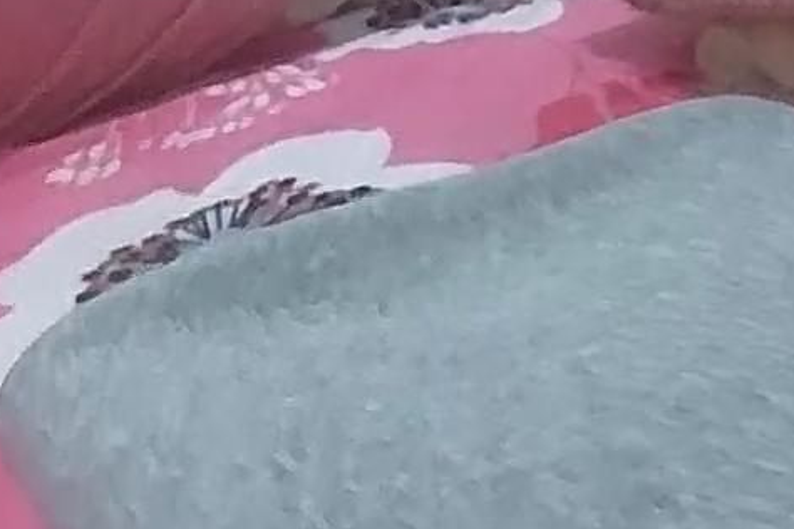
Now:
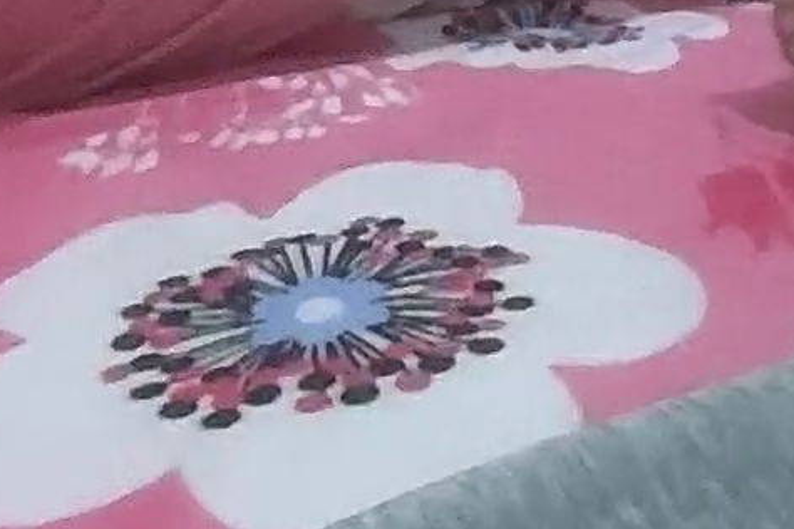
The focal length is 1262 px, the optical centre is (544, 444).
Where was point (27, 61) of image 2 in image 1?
[14, 104]
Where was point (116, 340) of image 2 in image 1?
[78, 298]
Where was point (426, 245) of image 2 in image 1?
[310, 194]
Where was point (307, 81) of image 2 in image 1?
[246, 83]
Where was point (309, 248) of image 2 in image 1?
[222, 210]
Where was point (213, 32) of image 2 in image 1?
[165, 56]
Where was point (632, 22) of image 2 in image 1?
out of view
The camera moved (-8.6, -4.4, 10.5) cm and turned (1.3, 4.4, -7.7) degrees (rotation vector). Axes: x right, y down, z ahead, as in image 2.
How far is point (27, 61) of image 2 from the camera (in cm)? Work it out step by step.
Same point in image 1: (14, 104)
Lens distortion: too large to triangulate
Depth ≈ 55.3 cm
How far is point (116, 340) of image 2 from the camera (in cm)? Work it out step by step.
Same point in image 1: (78, 298)
Lens distortion: too large to triangulate
Depth ≈ 36.2 cm
